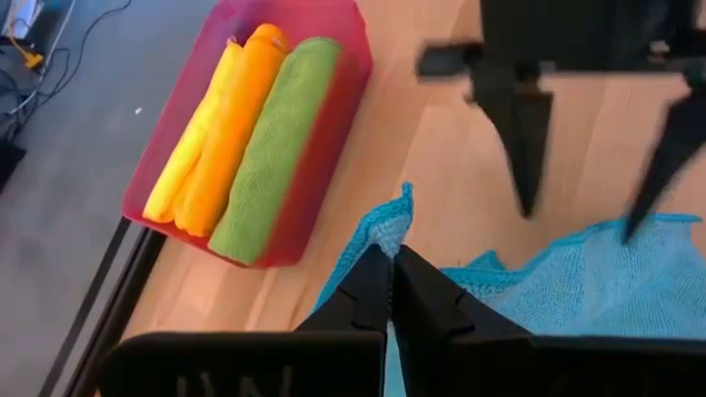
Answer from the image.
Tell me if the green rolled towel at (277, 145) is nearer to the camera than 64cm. yes
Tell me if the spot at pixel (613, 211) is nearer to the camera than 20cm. no
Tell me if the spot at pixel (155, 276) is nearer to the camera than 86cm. yes
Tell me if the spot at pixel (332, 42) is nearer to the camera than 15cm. no
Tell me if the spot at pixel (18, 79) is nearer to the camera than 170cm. no
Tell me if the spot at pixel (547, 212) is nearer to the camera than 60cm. yes
